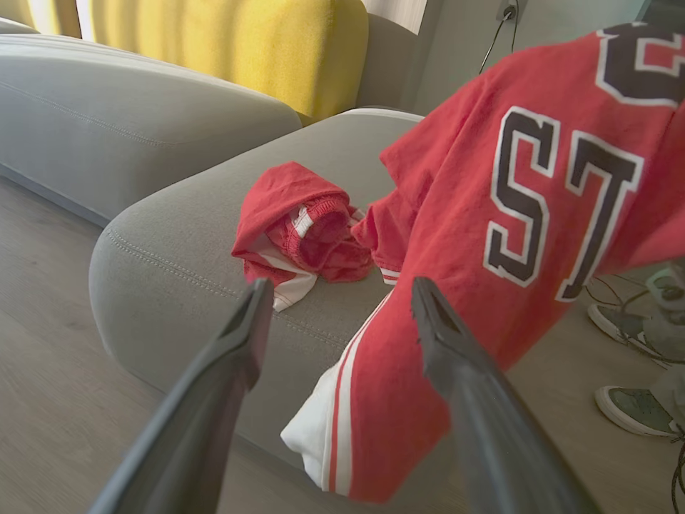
Query: What's the distance from my viewpoint to the lettered jersey at 539,199 (m)? Format: JSON
Result: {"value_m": 0.122}
Query: In the actual world, the crumpled jersey at 304,228 is how far from the lettered jersey at 539,199 (m)? Format: JSON
Result: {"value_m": 0.251}
Query: Report the point-to-point distance between the seat at 183,236 and the yellow backrest at 218,43. I need it in m. Format: JSON
Result: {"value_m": 0.952}
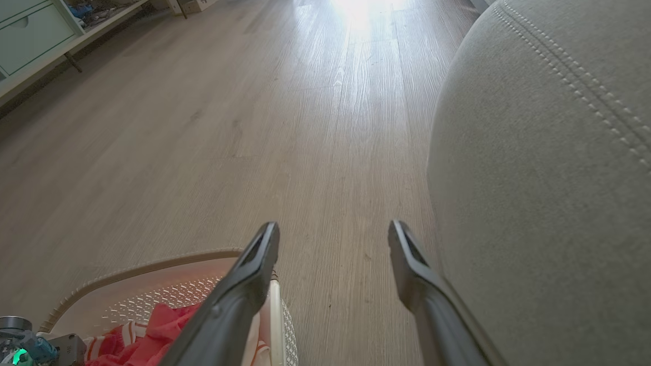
Query: What's the distance from my viewpoint to the basket at 114,280 (m)? Format: JSON
Result: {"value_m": 0.308}
Query: In the actual world, the basket at 114,280 is how far from the seat at 575,179 (m)? Format: JSON
Result: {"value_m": 0.412}
Query: Report the point-to-point distance between the spot at 571,239 and the spot at 390,216. I need it in m. Format: JSON
Result: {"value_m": 0.377}
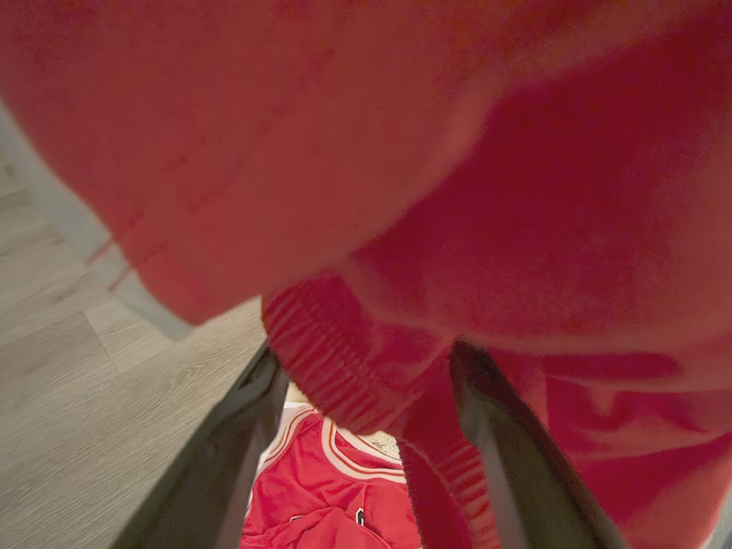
Query: What's the distance from my viewpoint to the spot at 24,226 (m)? Format: JSON
Result: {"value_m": 0.816}
Query: In the actual world, the spot at 229,345 is how far from the spot at 173,353 (m)? Format: JSON
Result: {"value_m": 0.084}
Query: Report the point-to-point distance between the spot at 10,248 and the spot at 86,307. I need it in m. Format: JSON
Result: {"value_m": 0.314}
